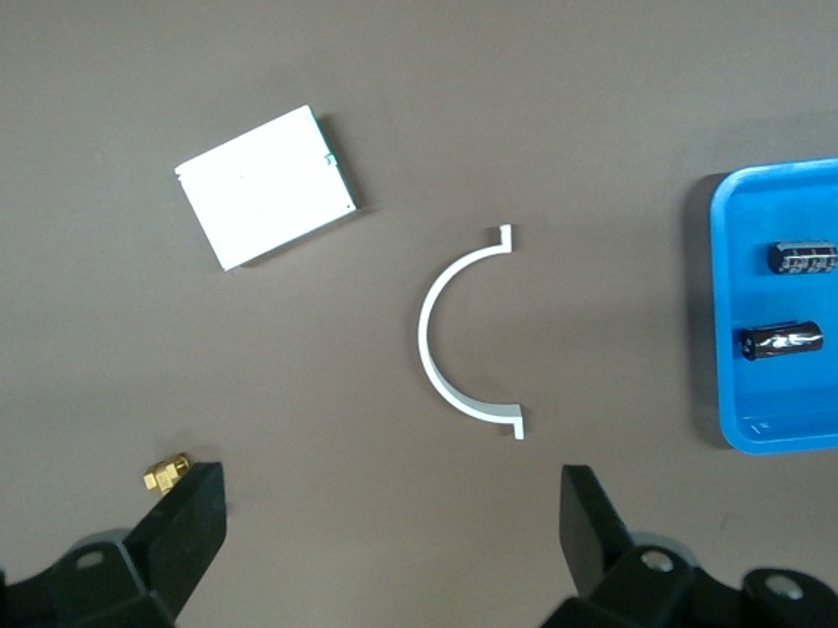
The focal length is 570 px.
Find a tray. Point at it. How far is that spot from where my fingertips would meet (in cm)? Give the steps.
Where the fingertips would meet: pixel (392, 496), depth: about 16.4 cm
Tray: pixel (722, 363), depth: about 51.1 cm
Ahead = object depth - fingertip depth = 51.1 - 16.4 = 34.7 cm
Right of the fingertips: about 27.4 cm
Down from the fingertips: about 1.2 cm
Total distance = sqrt(ahead^2 + right^2 + down^2) = sqrt(34.7^2 + 27.4^2 + 1.2^2) = 44.2 cm
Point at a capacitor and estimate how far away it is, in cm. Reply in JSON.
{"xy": [781, 342], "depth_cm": 51.0}
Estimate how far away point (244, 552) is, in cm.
57.7
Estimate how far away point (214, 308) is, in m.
0.546
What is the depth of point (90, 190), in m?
0.534
